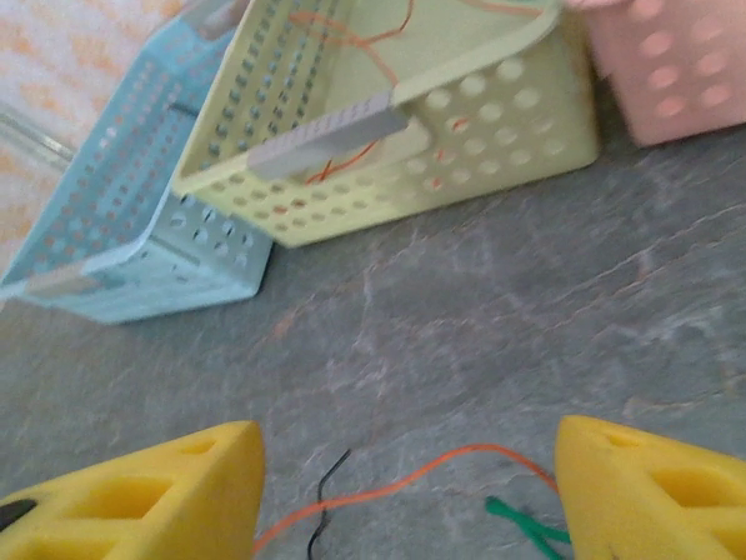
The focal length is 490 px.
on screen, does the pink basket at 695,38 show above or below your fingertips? above
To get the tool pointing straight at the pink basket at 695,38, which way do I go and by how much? right by 91 millimetres; up by 68 millimetres
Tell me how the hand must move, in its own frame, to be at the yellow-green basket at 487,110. right by 32 millimetres; up by 41 millimetres; forward by 125 millimetres
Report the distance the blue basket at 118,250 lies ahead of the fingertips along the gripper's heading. 166 millimetres
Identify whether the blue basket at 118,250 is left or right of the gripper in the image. left
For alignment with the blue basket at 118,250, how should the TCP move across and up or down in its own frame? left by 154 millimetres; down by 38 millimetres
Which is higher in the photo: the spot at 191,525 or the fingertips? the fingertips
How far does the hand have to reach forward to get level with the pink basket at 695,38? 98 millimetres
